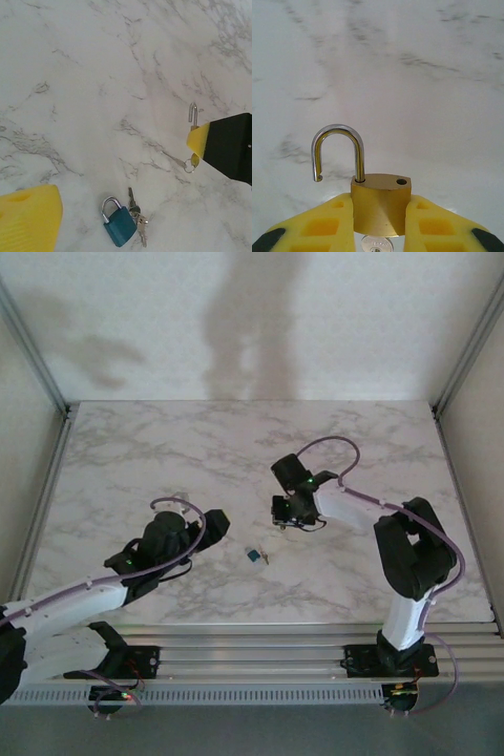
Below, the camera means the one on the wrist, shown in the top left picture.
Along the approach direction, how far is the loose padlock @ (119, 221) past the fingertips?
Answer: Around 81 millimeters
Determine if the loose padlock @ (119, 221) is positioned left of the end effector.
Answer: Yes
